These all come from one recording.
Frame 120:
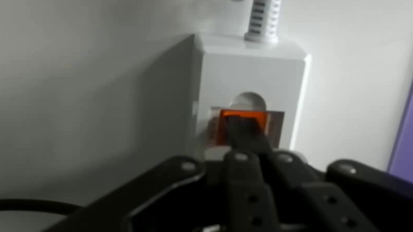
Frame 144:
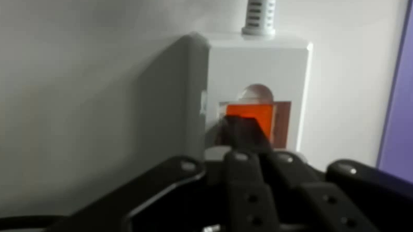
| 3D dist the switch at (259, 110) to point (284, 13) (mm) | 59 |
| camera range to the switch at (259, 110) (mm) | 172 |
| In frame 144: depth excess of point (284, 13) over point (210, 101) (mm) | 33 |
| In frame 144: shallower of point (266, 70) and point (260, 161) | point (260, 161) |
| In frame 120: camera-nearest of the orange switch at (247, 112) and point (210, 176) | point (210, 176) |
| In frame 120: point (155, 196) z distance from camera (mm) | 105 |
